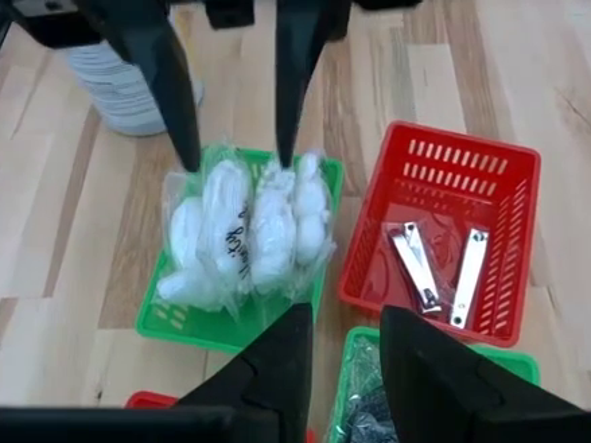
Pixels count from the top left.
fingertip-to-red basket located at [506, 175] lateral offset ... 0.146 metres to the right
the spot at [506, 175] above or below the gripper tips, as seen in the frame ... above
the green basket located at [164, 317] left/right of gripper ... left
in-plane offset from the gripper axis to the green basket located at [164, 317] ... 0.107 metres to the left and 0.097 metres down
